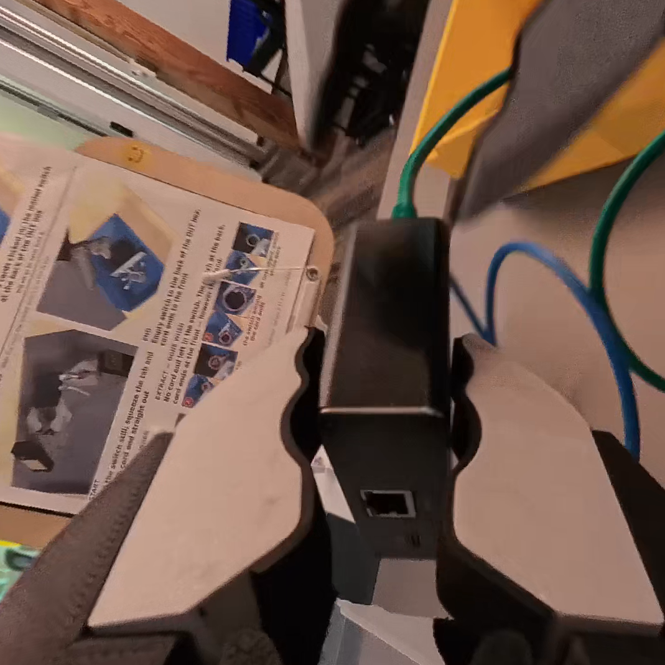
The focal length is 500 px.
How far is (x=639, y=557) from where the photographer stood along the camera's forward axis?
6.3cm

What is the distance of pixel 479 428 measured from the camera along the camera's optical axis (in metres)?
0.09

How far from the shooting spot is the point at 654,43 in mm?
95

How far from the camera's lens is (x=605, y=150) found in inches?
14.12

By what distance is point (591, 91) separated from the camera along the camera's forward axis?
10.0 centimetres

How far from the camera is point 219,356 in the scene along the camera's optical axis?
440 mm

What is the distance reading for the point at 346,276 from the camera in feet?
0.40

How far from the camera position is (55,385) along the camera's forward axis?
42.0cm

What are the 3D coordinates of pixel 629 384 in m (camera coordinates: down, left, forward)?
(0.024, -0.133, 0.206)

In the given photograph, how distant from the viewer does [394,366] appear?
3.97 inches
